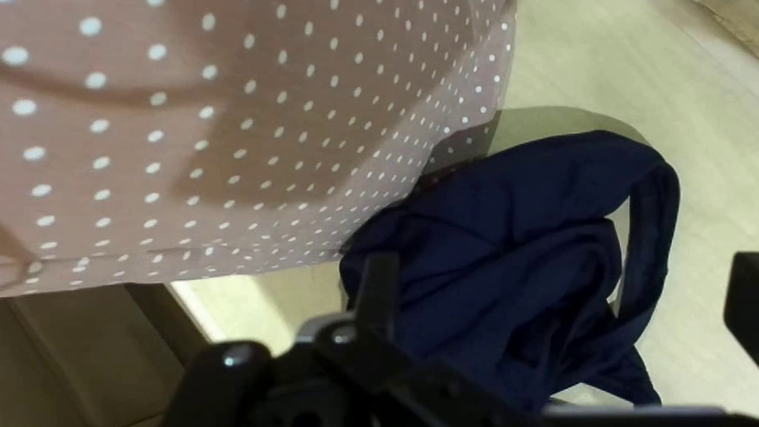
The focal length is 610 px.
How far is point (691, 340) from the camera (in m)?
0.449
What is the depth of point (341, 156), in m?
0.303
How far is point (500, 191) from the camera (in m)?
0.403
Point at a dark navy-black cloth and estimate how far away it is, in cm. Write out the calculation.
Position in the image: (504, 243)
Opposite edges: (349, 249), (664, 280)
Span in the image = √((664 − 349)² + (280 − 249)²) = 317 px
True span ≈ 22.7 cm
Distance = focal length × true span / span in the image = 610 × 22.7 / 317 = 43.7 cm
